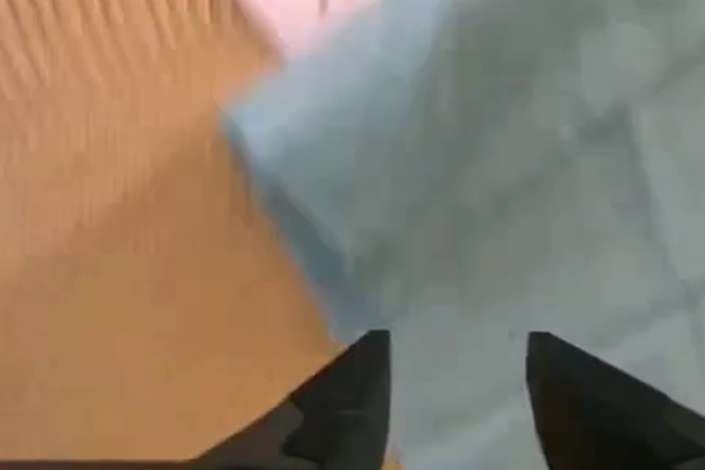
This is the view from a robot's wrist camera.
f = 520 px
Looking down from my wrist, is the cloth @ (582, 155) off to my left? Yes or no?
no
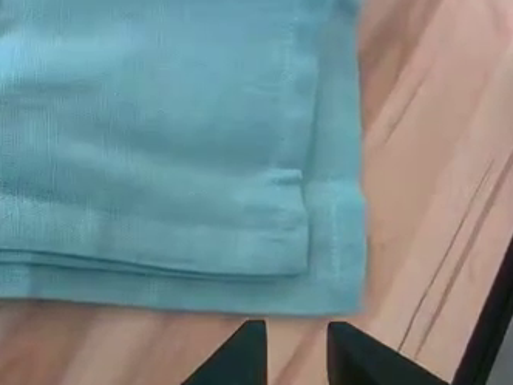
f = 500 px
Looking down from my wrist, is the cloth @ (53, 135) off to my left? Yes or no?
yes
